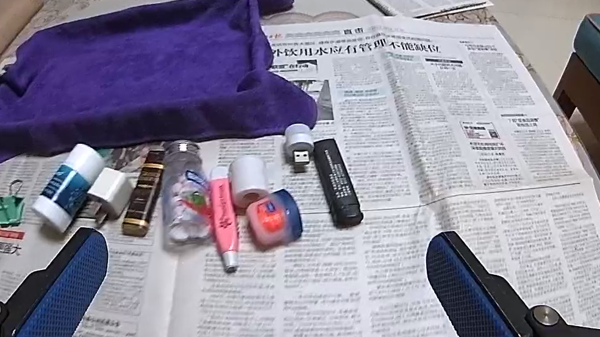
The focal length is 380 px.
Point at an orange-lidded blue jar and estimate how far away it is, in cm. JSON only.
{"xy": [273, 216], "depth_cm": 26.0}
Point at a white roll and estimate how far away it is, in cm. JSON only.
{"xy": [248, 175], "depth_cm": 27.9}
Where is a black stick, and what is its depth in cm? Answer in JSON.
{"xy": [337, 181], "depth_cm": 28.5}
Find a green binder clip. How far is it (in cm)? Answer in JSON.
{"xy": [3, 205], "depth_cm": 28.4}
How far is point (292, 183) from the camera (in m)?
0.30
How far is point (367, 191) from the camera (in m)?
0.29
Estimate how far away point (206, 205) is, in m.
0.27
